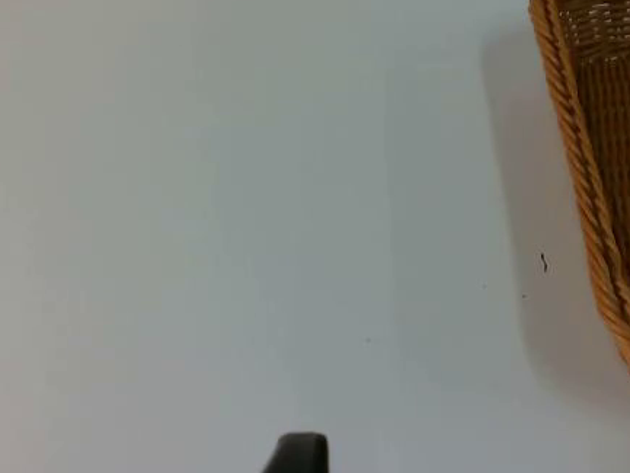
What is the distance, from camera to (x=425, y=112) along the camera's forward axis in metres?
0.592

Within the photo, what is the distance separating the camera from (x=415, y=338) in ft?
1.562

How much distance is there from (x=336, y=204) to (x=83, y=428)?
19.5cm

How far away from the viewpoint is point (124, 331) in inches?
19.59

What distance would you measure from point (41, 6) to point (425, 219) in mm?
368

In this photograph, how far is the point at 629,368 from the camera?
0.451m

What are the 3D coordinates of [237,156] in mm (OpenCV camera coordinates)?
(-50, -52, 579)

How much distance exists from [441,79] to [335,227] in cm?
15.0

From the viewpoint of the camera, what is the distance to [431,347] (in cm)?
47.2

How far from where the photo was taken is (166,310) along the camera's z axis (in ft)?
1.653

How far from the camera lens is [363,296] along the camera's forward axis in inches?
19.58

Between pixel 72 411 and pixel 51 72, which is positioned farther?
pixel 51 72

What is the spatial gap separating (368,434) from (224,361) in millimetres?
89

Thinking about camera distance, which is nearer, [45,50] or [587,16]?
[587,16]

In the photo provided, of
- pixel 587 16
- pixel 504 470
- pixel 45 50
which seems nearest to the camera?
pixel 504 470

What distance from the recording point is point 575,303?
18.91 inches

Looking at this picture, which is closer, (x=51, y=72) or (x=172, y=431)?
(x=172, y=431)

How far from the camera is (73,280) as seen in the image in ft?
1.719

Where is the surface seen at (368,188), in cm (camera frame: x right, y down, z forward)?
(3.3, -3.0, 55.1)

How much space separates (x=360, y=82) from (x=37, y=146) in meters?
0.220

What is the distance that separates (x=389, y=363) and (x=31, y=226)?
0.240 meters

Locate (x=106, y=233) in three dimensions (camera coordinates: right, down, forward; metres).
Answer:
(-0.125, -0.002, 0.546)

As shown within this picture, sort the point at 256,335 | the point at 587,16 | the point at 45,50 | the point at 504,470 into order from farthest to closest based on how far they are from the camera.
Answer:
the point at 45,50 > the point at 587,16 > the point at 256,335 > the point at 504,470
